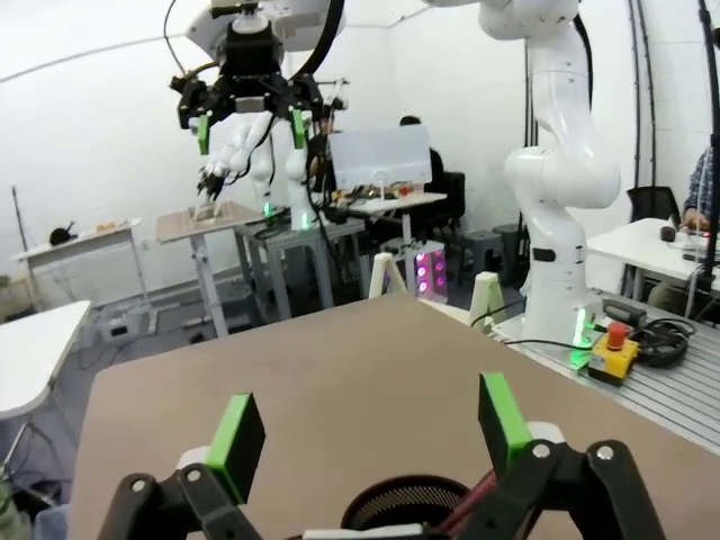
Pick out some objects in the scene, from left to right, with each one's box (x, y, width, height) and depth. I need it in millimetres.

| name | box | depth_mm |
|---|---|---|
| white table | [0, 302, 90, 163] | 695 |
| white table | [11, 218, 145, 115] | 2658 |
| wooden table | [69, 295, 651, 245] | 490 |
| wooden table | [155, 201, 108, 137] | 2268 |
| white monitor | [328, 125, 104, 65] | 2641 |
| black mesh cup | [341, 475, 128, 56] | 233 |
| white table | [348, 192, 100, 104] | 2637 |
| black office chair | [422, 172, 44, 71] | 3384 |
| white table | [587, 218, 112, 82] | 1088 |
| black office chair | [627, 187, 55, 40] | 1937 |

